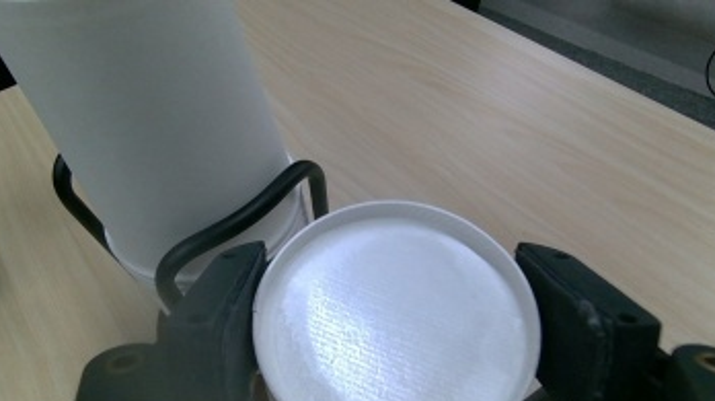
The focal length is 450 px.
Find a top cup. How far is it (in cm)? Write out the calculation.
Position in the image: (395, 330)
Edges: (255, 347), (539, 347)
Size in the image = 539 - 255 = 284 px
Real size ~ 4.8 cm
Depth = focal length * real size / size in the image = 450 * 4.8 / 284 = 7.6 cm
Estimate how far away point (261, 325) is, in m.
0.080
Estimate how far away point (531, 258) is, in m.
0.091
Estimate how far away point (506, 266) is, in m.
0.085
